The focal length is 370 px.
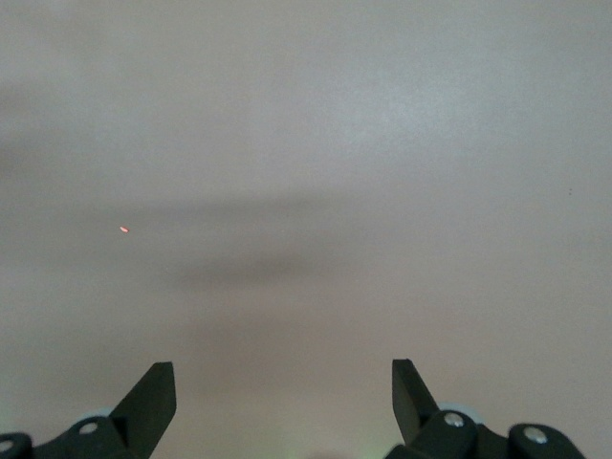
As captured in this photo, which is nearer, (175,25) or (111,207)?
(175,25)

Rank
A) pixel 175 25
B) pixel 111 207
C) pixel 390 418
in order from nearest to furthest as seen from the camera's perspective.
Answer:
pixel 175 25, pixel 111 207, pixel 390 418

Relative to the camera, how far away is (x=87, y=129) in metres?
0.58

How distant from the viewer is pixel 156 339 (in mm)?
652

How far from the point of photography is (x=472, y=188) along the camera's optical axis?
1.821 feet

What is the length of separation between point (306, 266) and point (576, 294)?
42.7 centimetres

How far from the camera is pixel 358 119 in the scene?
21.57 inches

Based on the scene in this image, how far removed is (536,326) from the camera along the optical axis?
59.2cm

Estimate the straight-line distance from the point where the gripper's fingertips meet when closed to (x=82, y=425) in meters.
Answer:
0.08

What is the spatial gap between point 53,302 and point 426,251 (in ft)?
2.14

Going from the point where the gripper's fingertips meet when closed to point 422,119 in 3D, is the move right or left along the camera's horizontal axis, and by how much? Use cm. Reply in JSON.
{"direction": "right", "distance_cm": 17.7}

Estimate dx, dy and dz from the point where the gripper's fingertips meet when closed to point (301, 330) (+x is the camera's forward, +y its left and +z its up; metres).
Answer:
(0.463, 0.001, -0.108)

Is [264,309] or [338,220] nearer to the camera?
[338,220]

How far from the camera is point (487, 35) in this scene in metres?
0.51

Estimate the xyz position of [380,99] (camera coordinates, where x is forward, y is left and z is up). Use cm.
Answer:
(53.9, -10.5, 19.2)

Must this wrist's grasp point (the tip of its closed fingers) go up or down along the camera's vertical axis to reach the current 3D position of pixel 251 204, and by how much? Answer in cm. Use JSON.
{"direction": "up", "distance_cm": 10.2}

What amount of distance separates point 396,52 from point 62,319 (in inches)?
28.11

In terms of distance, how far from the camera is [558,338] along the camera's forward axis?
0.59m

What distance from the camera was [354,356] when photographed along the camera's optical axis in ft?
2.06

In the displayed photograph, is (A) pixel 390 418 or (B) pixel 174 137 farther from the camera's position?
(A) pixel 390 418

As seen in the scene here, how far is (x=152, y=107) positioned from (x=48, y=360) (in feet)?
1.66

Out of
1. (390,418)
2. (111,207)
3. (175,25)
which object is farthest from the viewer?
(390,418)

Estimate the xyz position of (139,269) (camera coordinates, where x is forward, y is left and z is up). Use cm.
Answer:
(62.6, 28.7, -6.5)

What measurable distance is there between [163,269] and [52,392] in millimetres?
348

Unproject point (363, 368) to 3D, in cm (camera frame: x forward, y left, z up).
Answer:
(63.2, -9.5, -23.6)

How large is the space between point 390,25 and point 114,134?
449 millimetres

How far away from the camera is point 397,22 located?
51.6cm
